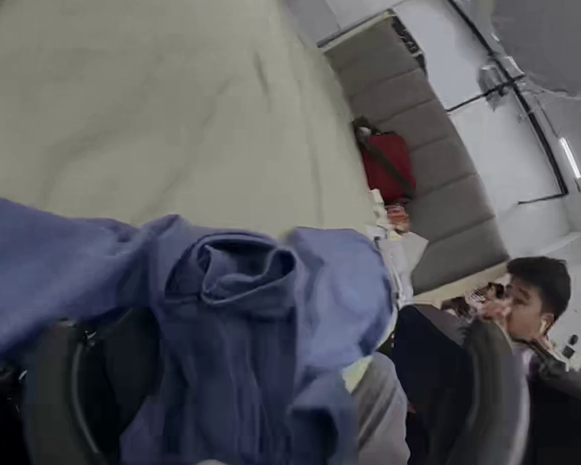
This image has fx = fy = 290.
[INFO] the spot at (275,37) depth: 53 cm
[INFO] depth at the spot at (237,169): 25 cm
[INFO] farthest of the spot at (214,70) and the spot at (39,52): the spot at (214,70)
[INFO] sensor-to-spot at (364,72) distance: 104 cm
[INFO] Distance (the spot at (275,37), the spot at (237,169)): 46 cm
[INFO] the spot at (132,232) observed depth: 13 cm
